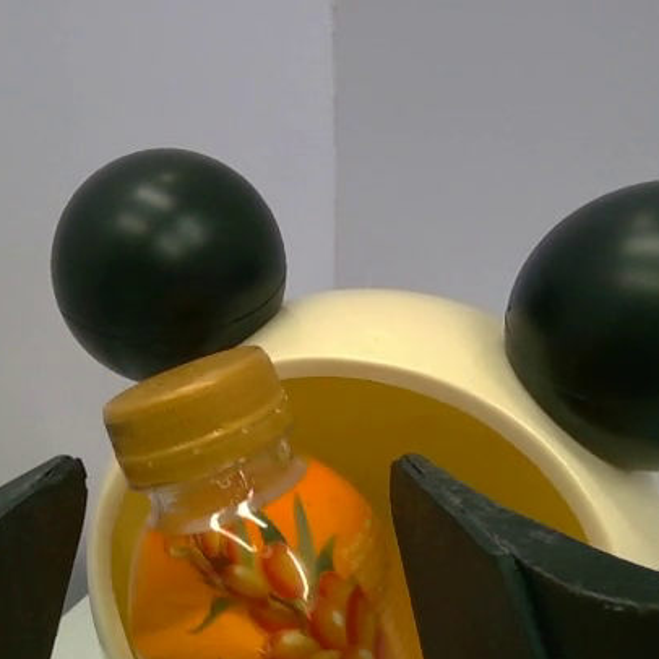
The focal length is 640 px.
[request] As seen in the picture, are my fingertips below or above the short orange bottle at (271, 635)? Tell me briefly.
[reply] In the picture, the fingertips are above the short orange bottle at (271, 635).
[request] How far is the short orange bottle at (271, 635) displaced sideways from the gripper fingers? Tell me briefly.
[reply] 0.8 cm to the right.
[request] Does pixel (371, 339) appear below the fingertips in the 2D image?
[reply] No.
